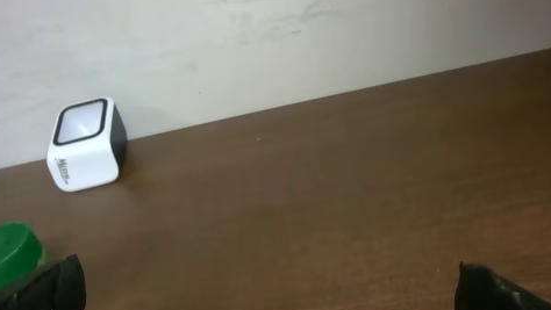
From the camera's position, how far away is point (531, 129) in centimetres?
44.0

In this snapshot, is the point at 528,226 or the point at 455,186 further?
the point at 455,186

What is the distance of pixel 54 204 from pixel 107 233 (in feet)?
0.452

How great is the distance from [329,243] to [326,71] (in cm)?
34.8

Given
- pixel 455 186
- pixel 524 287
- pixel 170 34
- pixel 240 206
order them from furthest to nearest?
pixel 170 34 → pixel 240 206 → pixel 455 186 → pixel 524 287

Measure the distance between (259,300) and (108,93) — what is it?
447mm

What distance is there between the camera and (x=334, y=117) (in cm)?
56.4

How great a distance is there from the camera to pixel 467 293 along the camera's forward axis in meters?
0.091

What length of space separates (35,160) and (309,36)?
51.6 cm

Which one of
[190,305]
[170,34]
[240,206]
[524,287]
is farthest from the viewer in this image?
[170,34]

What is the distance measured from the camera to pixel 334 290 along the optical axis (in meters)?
0.300

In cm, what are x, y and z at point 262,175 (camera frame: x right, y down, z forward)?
(-1.7, 2.5, 46.5)

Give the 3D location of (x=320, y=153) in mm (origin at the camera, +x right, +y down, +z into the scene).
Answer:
(56, -2, 482)

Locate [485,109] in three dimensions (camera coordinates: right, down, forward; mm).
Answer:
(273, -59, 499)

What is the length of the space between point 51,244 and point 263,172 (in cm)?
25.9

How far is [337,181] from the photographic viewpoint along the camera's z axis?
0.423 metres

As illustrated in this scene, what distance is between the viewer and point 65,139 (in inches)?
20.10

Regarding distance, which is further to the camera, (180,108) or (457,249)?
(180,108)

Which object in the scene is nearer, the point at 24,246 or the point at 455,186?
the point at 24,246

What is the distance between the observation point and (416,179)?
0.401m

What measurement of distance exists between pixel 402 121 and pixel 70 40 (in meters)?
0.501

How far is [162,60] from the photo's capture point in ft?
1.910

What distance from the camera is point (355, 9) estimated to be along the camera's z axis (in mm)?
573
